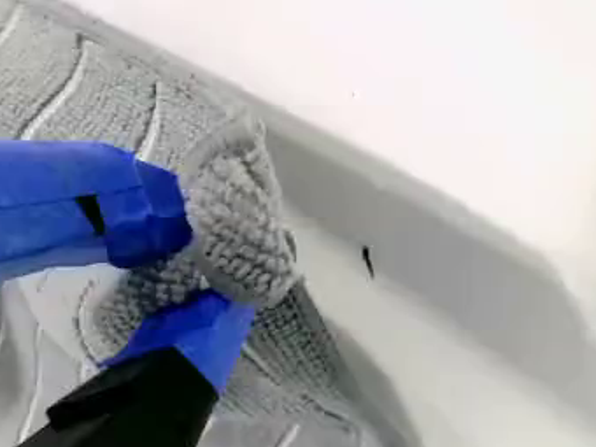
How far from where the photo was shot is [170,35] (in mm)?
240

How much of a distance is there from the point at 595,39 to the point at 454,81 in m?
0.034

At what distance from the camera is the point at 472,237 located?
19.5 centimetres

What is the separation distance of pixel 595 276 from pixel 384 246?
53 mm

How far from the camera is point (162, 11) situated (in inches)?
9.44

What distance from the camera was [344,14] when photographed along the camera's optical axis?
205 mm

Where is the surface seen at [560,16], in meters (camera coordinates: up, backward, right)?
(0.047, -0.175, 0.059)

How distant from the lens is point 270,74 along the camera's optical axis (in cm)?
22.1

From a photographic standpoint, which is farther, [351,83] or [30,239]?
[351,83]

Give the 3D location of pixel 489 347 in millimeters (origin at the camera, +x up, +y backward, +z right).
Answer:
(-31, -198, 47)

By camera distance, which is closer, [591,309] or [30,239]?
[30,239]

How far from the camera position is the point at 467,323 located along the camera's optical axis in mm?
200

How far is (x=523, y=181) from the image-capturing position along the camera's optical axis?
0.186 meters

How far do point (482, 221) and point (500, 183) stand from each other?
1.1 cm

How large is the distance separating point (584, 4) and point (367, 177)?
0.069m

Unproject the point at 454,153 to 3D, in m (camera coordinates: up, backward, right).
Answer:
(0.017, -0.194, 0.039)

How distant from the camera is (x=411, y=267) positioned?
0.674 ft

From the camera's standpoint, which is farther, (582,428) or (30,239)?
(582,428)

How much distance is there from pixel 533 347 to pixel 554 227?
0.030m

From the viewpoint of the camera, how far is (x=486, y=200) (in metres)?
0.191

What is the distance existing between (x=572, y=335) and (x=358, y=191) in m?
0.064
